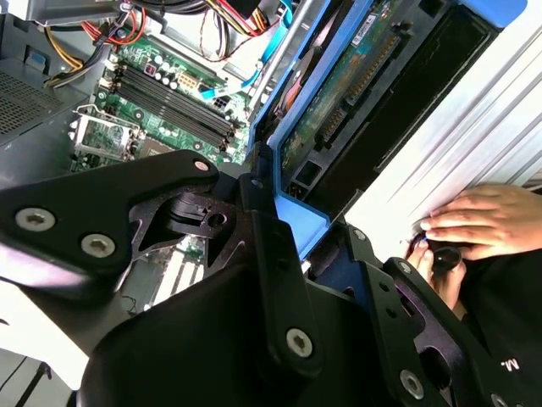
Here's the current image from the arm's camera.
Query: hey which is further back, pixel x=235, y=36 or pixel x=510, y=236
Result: Pixel x=510, y=236 is the more distant one.
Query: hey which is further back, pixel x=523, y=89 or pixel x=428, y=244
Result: Pixel x=428, y=244 is the more distant one.
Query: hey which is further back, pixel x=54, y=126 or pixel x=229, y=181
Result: Pixel x=54, y=126 is the more distant one.
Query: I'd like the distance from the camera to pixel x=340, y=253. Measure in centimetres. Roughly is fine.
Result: I'd say 12 centimeters.
